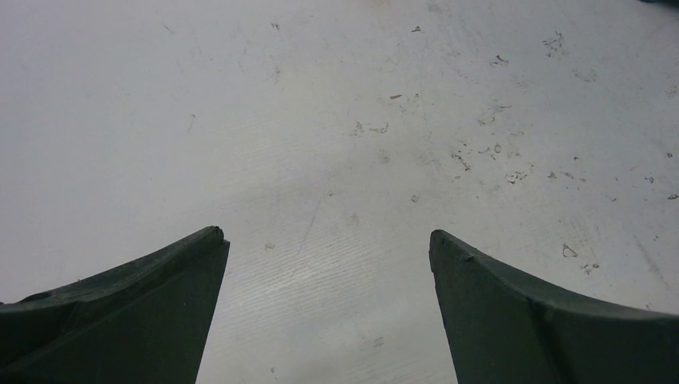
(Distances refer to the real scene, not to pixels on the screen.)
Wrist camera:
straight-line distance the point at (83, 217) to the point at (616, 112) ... 21 in
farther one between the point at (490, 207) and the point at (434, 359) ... the point at (490, 207)
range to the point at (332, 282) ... 12 in
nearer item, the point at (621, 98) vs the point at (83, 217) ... the point at (83, 217)
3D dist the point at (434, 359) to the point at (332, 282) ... 4 in
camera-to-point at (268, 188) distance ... 13 in
